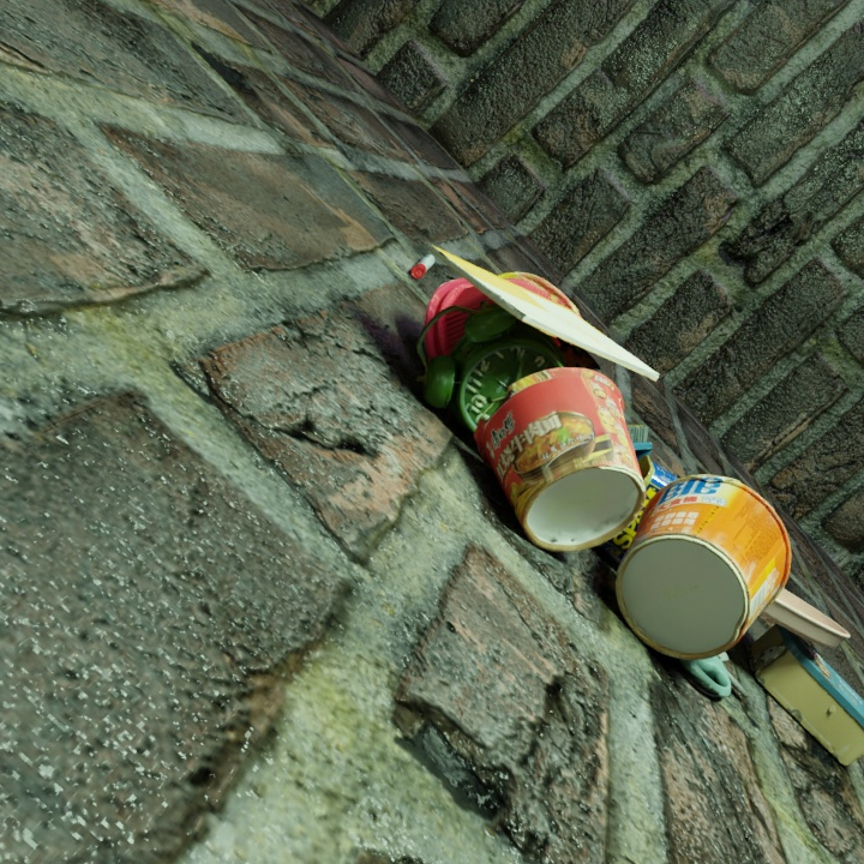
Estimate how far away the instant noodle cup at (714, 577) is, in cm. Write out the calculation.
Edges: (758, 493), (641, 639)
Real span ~ 16.8 cm
Apparent span = sqrt((758 - 641)**2 + (639 - 493)**2) = 187 px
Focal length ~ 1100 px
Depth = focal length * real span / apparent span = 1100 * 16.8 / 187 = 98.8 cm
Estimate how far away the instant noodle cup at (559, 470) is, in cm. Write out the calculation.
Edges: (520, 378), (610, 540)
Real span ~ 16.0 cm
Apparent span = sqrt((610 - 520)**2 + (540 - 378)**2) = 185 px
Depth = focal length * real span / apparent span = 1100 * 16.0 / 185 = 95.1 cm
